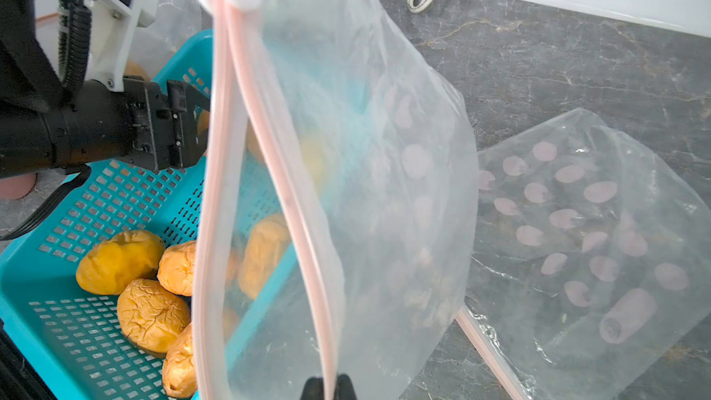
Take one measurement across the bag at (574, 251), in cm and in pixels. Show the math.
Physical span ≈ 27.8 cm
Opposite edges: (472, 340), (670, 169)
Apparent span = √((670 − 472)² + (340 − 169)²) = 262 px
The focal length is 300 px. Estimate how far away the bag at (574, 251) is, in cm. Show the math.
Distance from the camera = focal length × physical span / apparent span = 300 × 27.8 / 262 = 31.8 cm
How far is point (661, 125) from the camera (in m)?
0.333
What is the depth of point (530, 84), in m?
0.378
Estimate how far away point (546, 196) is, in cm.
32.4
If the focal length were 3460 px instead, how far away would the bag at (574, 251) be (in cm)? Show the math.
Distance from the camera = focal length × physical span / apparent span = 3460 × 27.8 / 262 = 367.1 cm
